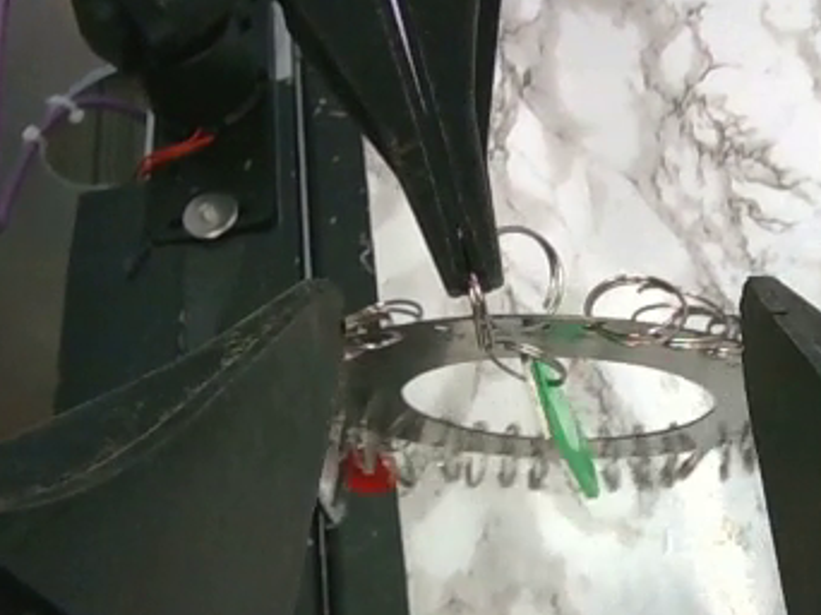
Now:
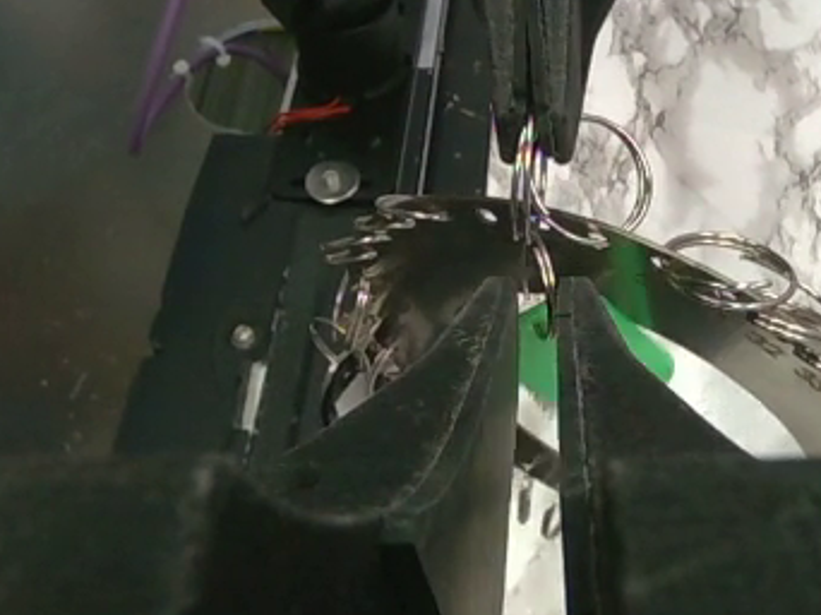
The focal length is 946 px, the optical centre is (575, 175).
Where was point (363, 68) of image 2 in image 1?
[216, 93]
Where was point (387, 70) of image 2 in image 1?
[244, 90]
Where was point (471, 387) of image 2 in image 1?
on the gripper
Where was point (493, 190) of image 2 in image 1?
[375, 187]
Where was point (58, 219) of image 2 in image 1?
out of view
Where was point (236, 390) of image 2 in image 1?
hidden
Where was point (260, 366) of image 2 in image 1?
hidden
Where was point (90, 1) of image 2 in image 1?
out of view
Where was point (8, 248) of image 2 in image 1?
out of view
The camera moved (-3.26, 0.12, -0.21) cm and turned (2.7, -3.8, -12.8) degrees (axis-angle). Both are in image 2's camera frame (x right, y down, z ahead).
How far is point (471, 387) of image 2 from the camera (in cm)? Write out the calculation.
Match in image 1: it moves with the camera, so can't triangulate
Estimated depth ≈ 10.4 cm
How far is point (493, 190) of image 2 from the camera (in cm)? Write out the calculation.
Match in image 1: (375, 187)
Lens distortion: small
Corrected for the turn = (375, 187) rotated by (-2.7, 3.8, 12.8) degrees = (436, 194)
Parallax in x = 436 − 493 = -57 px
Pixels from centre = 436 − 575 = -139 px
Depth = (focal length × move right − pixels from centre × move ahead) ÷ parallax = (946 × (-3.26) − (-139) × (-0.21)) ÷ (-57) = (-3083.96 − 29.19) ÷ (-57) = -3113.15 ÷ (-57) = 54.6 cm
